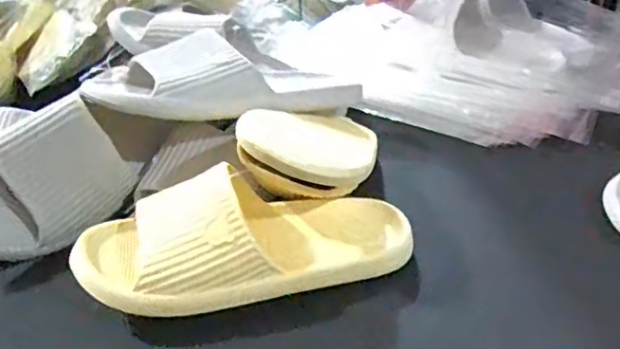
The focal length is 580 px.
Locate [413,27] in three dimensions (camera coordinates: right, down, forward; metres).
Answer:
(0.137, -0.195, 0.773)

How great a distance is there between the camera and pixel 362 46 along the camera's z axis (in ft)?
2.775

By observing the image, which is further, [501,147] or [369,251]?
[501,147]

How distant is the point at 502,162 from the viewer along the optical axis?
624 millimetres

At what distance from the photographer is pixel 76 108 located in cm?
51.3

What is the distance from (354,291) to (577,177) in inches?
11.04

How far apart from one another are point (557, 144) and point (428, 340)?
12.54 inches

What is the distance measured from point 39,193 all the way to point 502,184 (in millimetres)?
439

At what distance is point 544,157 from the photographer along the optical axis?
61.9 cm

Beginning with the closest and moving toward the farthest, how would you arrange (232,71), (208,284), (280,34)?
(208,284) → (232,71) → (280,34)

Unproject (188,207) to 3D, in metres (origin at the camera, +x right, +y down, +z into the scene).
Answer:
(-0.093, 0.025, 0.447)

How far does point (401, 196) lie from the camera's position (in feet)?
1.895

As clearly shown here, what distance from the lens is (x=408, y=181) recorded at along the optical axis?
23.69 inches

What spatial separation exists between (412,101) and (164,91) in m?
0.330

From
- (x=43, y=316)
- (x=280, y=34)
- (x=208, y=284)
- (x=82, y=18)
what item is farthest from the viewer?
(x=280, y=34)

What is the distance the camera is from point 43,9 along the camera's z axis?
0.816 metres

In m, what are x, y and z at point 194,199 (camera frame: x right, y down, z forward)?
(-0.089, 0.019, 0.449)

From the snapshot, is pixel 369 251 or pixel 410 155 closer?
pixel 369 251

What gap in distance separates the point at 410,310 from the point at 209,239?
0.161 m

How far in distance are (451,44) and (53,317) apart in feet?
1.821

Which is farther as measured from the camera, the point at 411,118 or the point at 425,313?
the point at 411,118

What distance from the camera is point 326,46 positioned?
89.1 centimetres

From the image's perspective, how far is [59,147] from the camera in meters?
0.512
